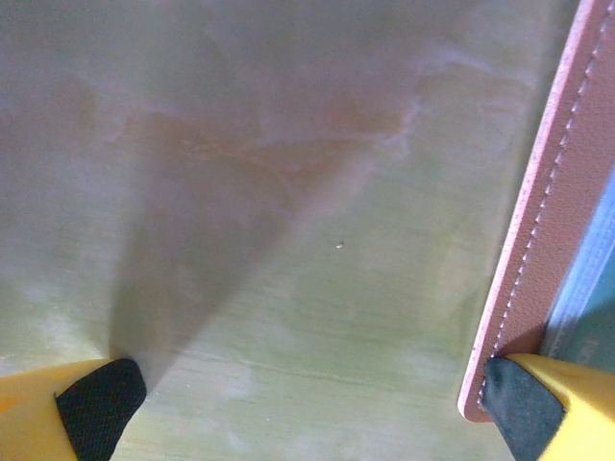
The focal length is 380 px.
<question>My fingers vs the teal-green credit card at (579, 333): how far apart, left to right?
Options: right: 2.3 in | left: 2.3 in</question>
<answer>right: 2.3 in</answer>
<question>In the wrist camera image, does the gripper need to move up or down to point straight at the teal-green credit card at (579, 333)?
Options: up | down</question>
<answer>up</answer>
